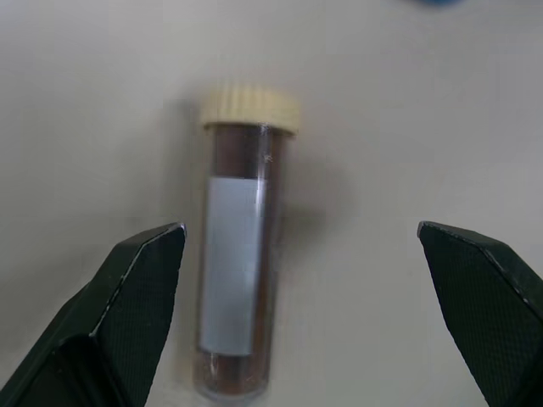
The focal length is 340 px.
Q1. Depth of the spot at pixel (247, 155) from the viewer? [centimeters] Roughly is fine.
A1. 11 cm

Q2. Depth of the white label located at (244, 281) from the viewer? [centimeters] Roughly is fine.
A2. 12 cm

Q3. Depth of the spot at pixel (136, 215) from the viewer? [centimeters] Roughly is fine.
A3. 13 cm

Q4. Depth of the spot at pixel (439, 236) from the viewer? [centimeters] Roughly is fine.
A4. 9 cm

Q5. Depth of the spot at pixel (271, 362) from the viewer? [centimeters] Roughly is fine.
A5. 13 cm

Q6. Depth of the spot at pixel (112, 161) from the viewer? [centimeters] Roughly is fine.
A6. 13 cm

